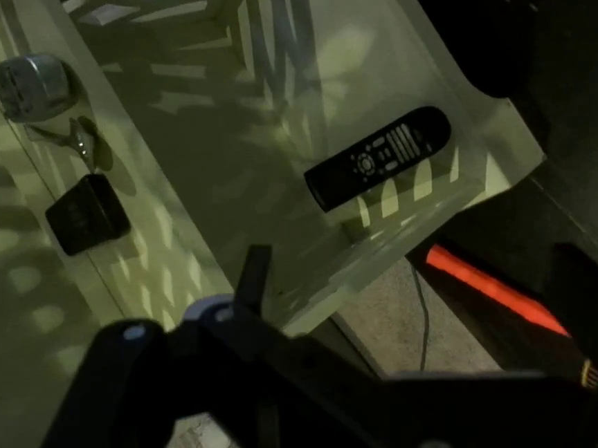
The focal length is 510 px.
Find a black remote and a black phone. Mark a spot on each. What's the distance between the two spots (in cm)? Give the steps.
Black remote: pixel (378, 158), depth ≈ 58.0 cm
Black phone: pixel (88, 217), depth ≈ 39.6 cm
Difference across the image ≈ 25.7 cm
Depth difference = 58.0 - 39.6 = 18.4 cm
Distance = sqrt(difference across the image^2 + depth difference^2) = sqrt(25.7^2 + 18.4^2) = 31.6 cm
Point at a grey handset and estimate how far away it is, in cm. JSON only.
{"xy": [31, 88], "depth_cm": 35.0}
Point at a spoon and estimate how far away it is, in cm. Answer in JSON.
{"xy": [86, 142], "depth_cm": 36.6}
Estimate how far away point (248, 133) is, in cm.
68.6
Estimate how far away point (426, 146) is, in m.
0.525
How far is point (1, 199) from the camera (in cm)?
49.7
